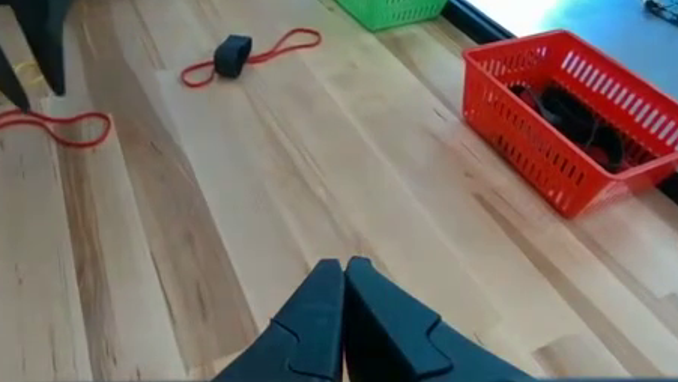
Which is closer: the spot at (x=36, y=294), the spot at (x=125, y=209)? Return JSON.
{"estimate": "spot at (x=36, y=294)"}
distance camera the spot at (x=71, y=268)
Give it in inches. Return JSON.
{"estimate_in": 10.9}
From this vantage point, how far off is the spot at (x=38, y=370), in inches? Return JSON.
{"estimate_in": 9.3}
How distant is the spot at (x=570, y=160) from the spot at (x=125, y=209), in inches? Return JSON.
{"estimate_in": 11.5}
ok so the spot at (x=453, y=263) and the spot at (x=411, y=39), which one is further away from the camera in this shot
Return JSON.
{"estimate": "spot at (x=411, y=39)"}
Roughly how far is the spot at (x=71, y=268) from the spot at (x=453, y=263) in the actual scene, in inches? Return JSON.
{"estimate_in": 9.2}
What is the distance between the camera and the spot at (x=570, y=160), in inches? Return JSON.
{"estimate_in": 12.8}
